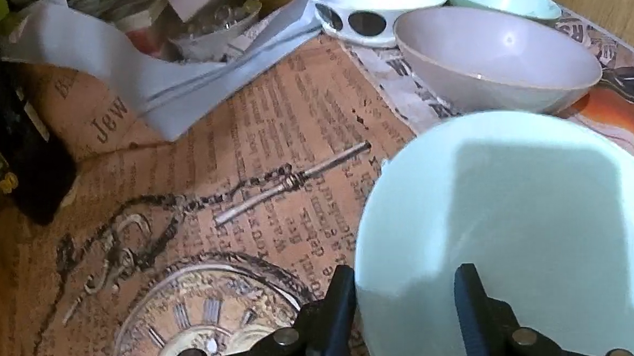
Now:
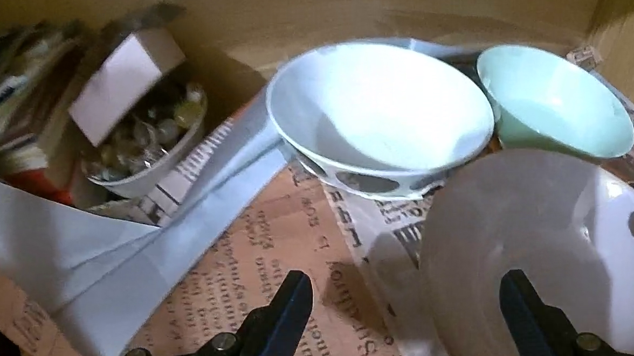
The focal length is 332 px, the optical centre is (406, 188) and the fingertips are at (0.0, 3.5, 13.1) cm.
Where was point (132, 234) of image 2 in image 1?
[206, 69]
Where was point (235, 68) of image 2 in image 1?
out of view
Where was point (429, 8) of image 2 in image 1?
out of view
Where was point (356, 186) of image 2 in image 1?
[360, 29]
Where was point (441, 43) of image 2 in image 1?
out of view
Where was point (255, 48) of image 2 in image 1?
out of view
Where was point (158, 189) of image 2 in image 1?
[228, 46]
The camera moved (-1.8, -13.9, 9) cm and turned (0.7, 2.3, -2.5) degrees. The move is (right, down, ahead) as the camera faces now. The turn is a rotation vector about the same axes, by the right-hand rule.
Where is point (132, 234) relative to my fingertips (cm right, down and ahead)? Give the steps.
Same point in image 1: (206, 69)
Lens distortion: too large to triangulate
Estimated depth ≈ 14.7 cm
Right of the camera ≈ -16.5 cm
Down from the camera ≈ 2.8 cm
Offset = (right, down, depth) - fingertips = (-16.5, 2.8, 14.7) - (0.0, 3.5, 13.1) = (-16.5, -0.7, 1.6) cm
Is that point where the fingertips would close? no
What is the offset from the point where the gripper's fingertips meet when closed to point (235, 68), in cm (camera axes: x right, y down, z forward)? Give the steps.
Same point in image 1: out of view, so can't triangulate
Estimated depth ≈ 23.0 cm
Right of the camera ≈ -13.9 cm
Down from the camera ≈ -9.8 cm
Offset = (right, down, depth) - fingertips = (-13.9, -9.8, 23.0) - (0.0, 3.5, 13.1) = (-13.9, -13.3, 9.9) cm
Is that point where the fingertips would close? no
